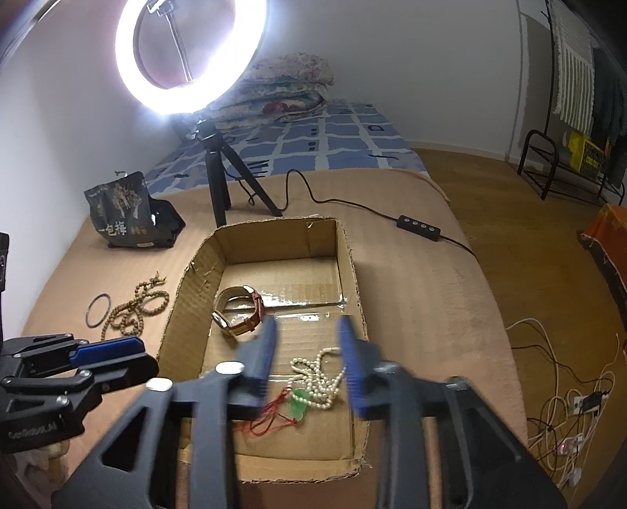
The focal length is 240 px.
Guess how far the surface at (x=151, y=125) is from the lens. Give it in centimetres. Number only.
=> 77.9
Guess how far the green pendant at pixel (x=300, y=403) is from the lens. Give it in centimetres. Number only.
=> 18.6
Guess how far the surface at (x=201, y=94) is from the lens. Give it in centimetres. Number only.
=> 23.3
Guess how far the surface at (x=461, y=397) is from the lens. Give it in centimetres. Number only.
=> 5.7
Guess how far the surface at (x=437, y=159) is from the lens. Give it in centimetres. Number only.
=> 127.5
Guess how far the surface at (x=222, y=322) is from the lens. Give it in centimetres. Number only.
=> 23.1
